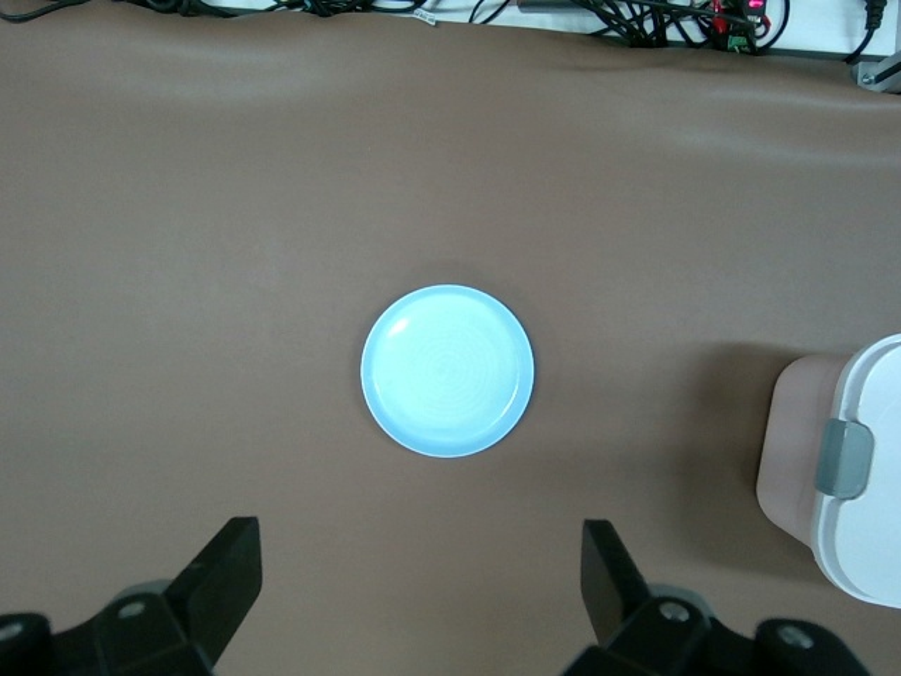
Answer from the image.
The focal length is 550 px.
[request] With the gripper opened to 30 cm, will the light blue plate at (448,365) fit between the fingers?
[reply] yes
